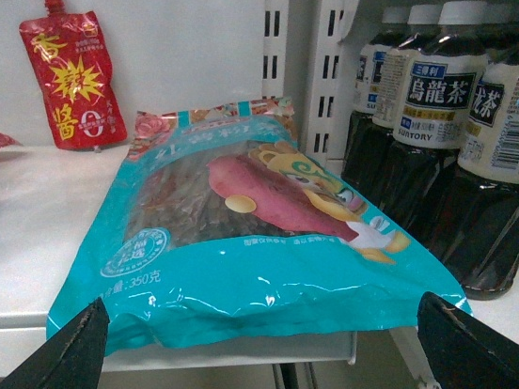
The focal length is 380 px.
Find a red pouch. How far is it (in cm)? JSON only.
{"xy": [72, 78], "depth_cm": 44.5}
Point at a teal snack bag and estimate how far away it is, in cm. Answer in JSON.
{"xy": [245, 233], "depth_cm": 21.2}
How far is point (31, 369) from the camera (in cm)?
7.3
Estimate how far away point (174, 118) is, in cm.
48.5
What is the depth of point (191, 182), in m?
0.281
